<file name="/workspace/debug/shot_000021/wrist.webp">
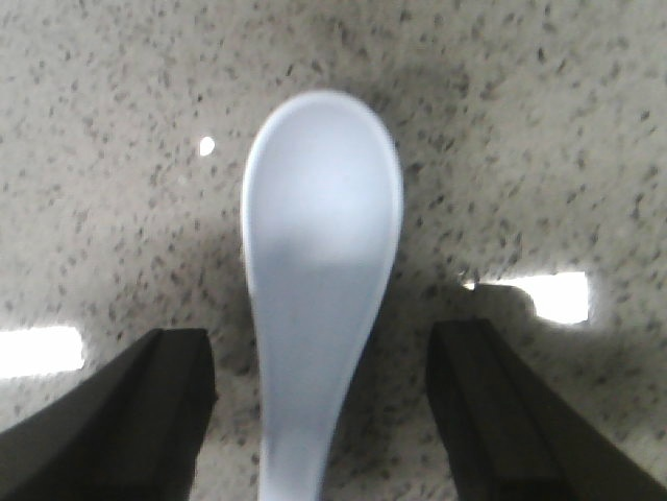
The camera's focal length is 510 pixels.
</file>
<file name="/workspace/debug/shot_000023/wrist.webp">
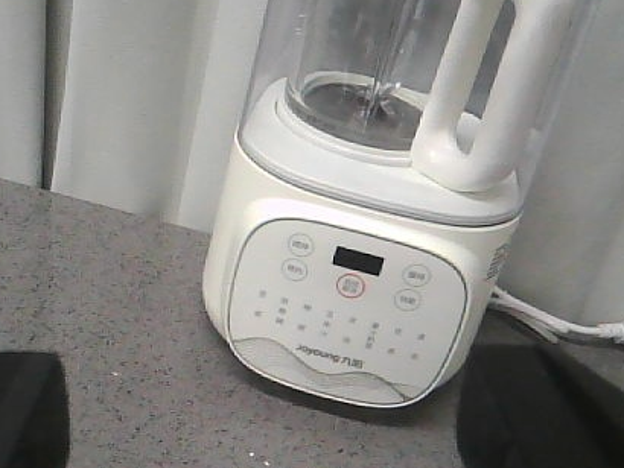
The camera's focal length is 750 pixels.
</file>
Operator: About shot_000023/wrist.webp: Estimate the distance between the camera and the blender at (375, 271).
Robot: 47.0 centimeters
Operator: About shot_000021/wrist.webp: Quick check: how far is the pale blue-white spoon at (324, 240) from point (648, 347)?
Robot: 7.7 centimeters
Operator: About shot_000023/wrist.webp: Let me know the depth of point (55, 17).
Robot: 63.3 centimeters
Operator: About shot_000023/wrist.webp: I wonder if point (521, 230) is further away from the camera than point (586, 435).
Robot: Yes
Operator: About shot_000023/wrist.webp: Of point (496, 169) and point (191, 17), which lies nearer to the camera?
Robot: Point (496, 169)
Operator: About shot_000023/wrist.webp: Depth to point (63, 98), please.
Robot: 66.2 centimeters
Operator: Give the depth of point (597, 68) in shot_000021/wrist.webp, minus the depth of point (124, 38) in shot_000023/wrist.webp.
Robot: -50.2 centimeters
